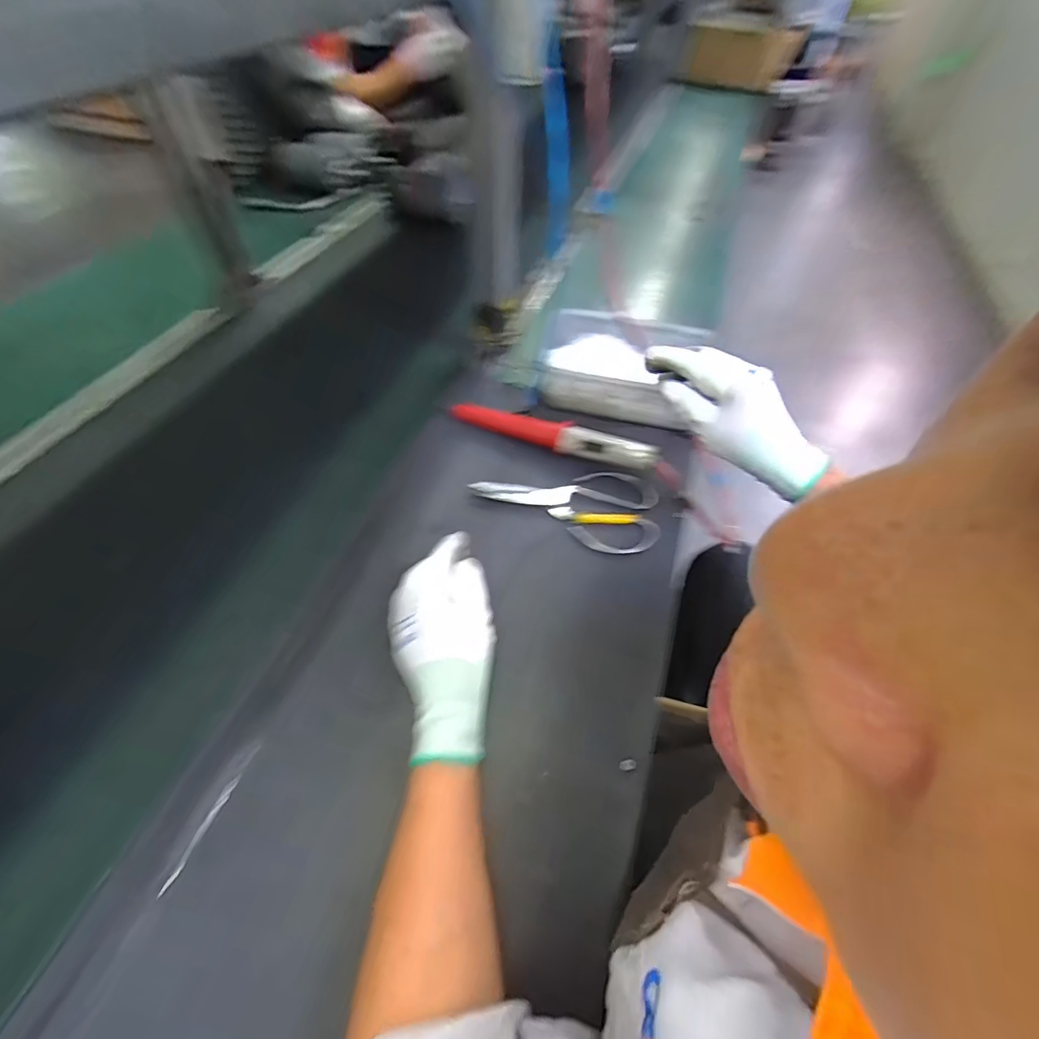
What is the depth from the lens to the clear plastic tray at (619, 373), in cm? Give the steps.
Edges: (556, 314), (713, 343)
True size across the view ≈ 21.7 cm
Apparent size = √((713 - 556)² + (343 - 314)²) = 160 px
Focal length ≈ 460 px
Depth = focal length · true size / apparent size = 460 · 21.7 / 160 = 62.4 cm
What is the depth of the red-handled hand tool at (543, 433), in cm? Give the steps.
Edges: (451, 412), (660, 460)
True size across the view ≈ 26.1 cm
Apparent size = √((660 - 451)² + (460 - 412)²) = 214 px
Depth = focal length · true size / apparent size = 460 · 26.1 / 214 = 56.1 cm
